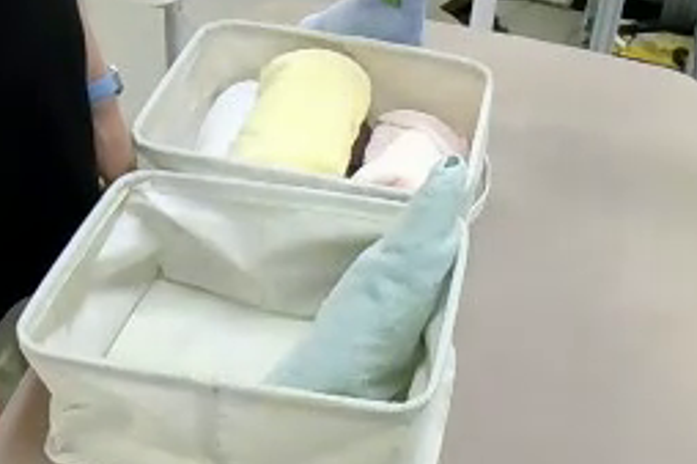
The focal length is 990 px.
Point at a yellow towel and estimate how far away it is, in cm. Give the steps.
Position in the image: (314, 100)
Edge pixels: (259, 95), (357, 131)
Size in pixels = sqrt((357 - 259)**2 + (131 - 95)**2) = 104 px
Actual size ~ 9.3 cm
Distance = focal length * actual size / size in pixels = 990 * 9.3 / 104 = 88.5 cm
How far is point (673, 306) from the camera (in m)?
0.875
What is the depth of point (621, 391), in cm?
79.6
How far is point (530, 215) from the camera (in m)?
0.958
